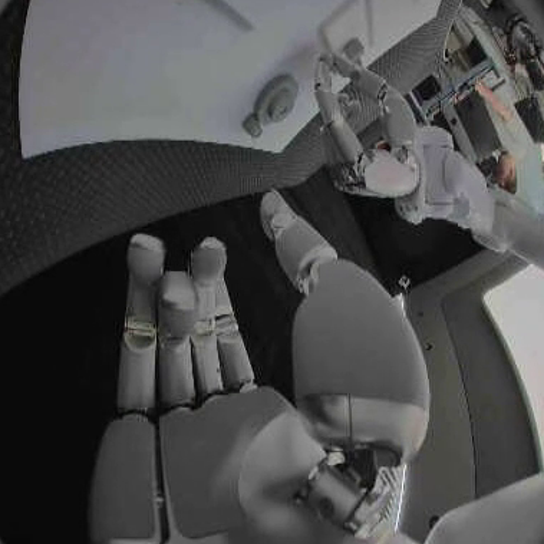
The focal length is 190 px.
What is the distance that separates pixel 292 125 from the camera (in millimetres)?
301

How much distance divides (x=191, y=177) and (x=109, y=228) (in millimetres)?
127

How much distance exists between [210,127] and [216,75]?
5.8 cm

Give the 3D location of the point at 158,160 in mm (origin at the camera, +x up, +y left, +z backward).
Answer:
(99, 122, -173)

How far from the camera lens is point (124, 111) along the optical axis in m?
0.097

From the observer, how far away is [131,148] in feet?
0.439

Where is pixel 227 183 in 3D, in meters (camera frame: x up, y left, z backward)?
(0.137, 0.084, -0.347)

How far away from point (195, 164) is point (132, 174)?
90 mm

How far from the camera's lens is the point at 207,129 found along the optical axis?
18.5 cm

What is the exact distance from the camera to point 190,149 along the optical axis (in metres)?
0.199

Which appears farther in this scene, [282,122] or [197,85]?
[282,122]

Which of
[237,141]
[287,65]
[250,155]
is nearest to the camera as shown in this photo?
[287,65]

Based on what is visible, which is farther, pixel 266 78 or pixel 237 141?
pixel 237 141

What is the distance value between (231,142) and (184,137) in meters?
0.082

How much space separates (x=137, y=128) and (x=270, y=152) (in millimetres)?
276

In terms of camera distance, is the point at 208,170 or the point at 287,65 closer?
the point at 287,65

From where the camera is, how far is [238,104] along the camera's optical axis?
0.180 m

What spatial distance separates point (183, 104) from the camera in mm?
133

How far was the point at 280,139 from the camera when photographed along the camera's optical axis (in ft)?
1.069

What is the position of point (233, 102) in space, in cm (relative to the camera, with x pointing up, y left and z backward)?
(14.5, 3.9, -17.2)

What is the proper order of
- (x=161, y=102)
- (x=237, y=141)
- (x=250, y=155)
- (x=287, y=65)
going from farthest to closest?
(x=250, y=155)
(x=237, y=141)
(x=287, y=65)
(x=161, y=102)

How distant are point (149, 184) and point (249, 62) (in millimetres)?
156

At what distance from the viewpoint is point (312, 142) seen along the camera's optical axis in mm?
441
